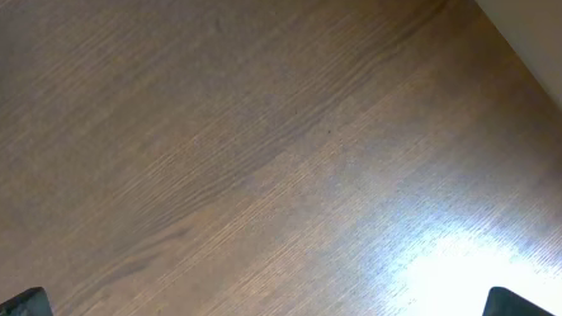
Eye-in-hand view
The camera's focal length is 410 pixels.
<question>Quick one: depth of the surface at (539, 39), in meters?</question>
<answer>0.395 m</answer>
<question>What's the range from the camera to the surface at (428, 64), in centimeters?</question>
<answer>42.3 cm</answer>
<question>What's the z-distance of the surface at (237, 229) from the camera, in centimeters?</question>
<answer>40.0 cm</answer>
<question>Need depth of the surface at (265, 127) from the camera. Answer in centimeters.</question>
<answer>40.5 cm</answer>
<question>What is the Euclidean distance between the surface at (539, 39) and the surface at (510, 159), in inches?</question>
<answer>4.7 in</answer>
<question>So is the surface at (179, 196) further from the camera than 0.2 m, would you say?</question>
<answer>yes</answer>
